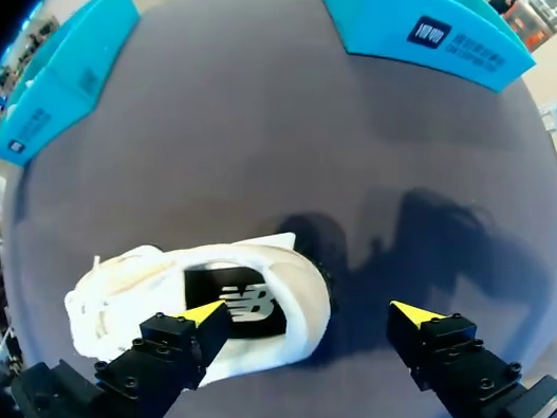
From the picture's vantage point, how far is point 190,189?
0.719ft

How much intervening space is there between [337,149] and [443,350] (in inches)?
8.09

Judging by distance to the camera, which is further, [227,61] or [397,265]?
[227,61]

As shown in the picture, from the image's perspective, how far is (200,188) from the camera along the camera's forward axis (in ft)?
0.719

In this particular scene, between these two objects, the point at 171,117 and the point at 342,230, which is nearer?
the point at 342,230

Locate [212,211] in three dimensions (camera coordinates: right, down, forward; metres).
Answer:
(-0.065, 0.001, 0.215)

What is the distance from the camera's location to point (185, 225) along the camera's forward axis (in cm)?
21.3

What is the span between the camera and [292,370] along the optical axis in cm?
18.6

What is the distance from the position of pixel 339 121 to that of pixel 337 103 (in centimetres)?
2.6

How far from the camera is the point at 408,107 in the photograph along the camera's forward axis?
23.1 cm

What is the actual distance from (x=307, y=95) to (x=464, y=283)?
0.987 ft

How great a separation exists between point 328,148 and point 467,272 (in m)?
0.233

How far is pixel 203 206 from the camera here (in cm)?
21.6

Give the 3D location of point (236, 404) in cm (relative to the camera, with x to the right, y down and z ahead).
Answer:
(-5.9, 22.1, 17.9)

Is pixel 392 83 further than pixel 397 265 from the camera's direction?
Yes

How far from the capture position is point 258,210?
0.214m

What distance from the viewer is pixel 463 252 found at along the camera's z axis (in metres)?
0.200
